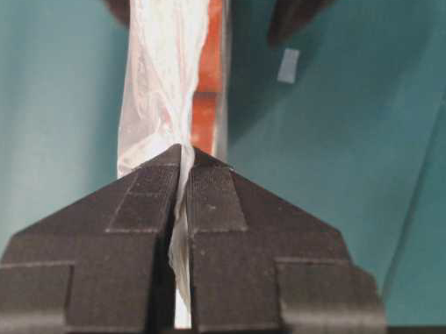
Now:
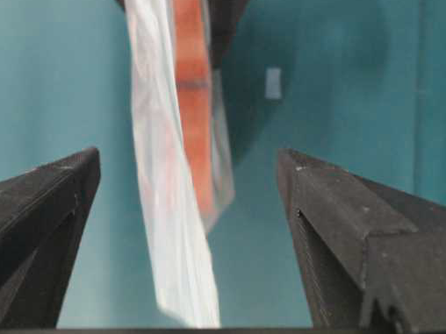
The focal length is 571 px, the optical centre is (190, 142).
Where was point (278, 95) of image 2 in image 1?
[291, 79]
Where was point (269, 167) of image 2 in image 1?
[264, 152]
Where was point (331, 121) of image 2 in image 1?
[341, 116]
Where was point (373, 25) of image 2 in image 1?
[414, 21]
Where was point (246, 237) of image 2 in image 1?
hidden
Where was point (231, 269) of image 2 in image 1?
hidden
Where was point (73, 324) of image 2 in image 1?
hidden
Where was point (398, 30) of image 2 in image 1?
[440, 31]
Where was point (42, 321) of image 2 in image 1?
on the gripper
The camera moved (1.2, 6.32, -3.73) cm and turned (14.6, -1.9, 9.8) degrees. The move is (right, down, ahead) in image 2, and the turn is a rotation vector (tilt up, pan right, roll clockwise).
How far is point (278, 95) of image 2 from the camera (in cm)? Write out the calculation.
In image 1: (291, 79)
Lens distortion: small
Without the rotation = (291, 79) rotated by (-14.6, 1.9, -9.8) degrees = (311, 207)
Shift in y = 207 − 95 = 112 px
Pixels from centre = 207 − 142 = 65 px
Depth = (focal length × move down − pixels from centre × move ahead) ÷ shift = (571 × 6.32 − 65 × (-3.73)) ÷ 112 = (3608.72 − (-242.45)) ÷ 112 = 3851.17 ÷ 112 = 34.4 cm
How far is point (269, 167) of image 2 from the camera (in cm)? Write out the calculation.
In image 1: (264, 152)
Lens distortion: small
Without the rotation = (264, 152) rotated by (-14.6, 1.9, -9.8) degrees = (300, 286)
Shift in y = 286 − 167 = 119 px
Pixels from centre = 286 − 142 = 144 px
Depth = (focal length × move down − pixels from centre × move ahead) ÷ shift = (571 × 6.32 − 144 × (-3.73)) ÷ 119 = (3608.72 − (-537.12)) ÷ 119 = 4145.84 ÷ 119 = 34.8 cm
